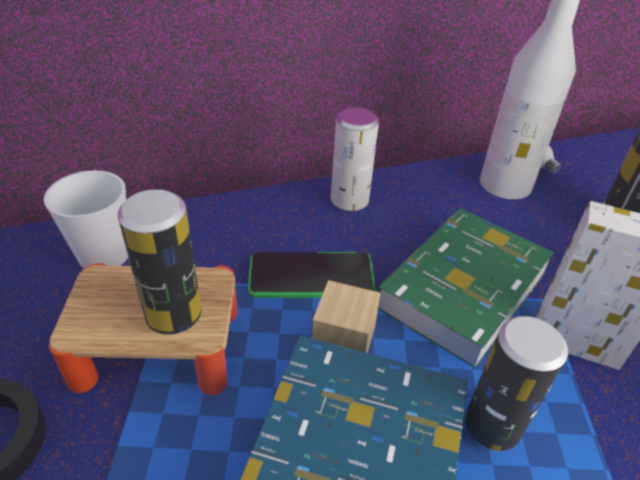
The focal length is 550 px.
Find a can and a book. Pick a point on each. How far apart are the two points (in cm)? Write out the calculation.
Can: pixel (161, 260), depth ≈ 44.5 cm
Book: pixel (464, 285), depth ≈ 61.1 cm
Gap in the image plane ≈ 29.0 cm
Depth gap = 61.1 - 44.5 = 16.6 cm
Distance = sqrt(gap in the image plane^2 + depth gap^2) = sqrt(29.0^2 + 16.6^2) = 33.4 cm
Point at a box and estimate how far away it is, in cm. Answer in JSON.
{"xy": [598, 287], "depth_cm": 52.4}
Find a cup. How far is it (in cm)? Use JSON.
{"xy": [93, 228], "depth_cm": 60.2}
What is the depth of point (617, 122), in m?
1.163
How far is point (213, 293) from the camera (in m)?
0.553
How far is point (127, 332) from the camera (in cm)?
51.3
